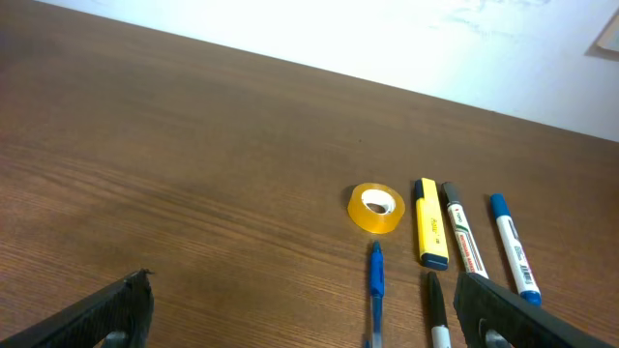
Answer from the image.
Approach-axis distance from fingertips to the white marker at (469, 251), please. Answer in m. 0.167
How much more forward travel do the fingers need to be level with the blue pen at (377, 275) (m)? 0.132
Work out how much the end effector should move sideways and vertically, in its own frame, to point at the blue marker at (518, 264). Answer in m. right 0.198, down 0.128
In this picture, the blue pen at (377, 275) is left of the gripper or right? right
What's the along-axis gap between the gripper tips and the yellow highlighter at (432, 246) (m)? 0.167
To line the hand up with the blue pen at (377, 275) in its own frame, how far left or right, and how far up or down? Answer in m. right 0.059, down 0.117
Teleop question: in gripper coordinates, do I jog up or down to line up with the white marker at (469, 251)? down
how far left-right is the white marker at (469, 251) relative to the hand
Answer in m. right 0.153
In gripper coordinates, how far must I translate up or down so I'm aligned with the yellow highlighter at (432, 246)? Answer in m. down 0.113
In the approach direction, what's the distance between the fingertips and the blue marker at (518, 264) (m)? 0.159
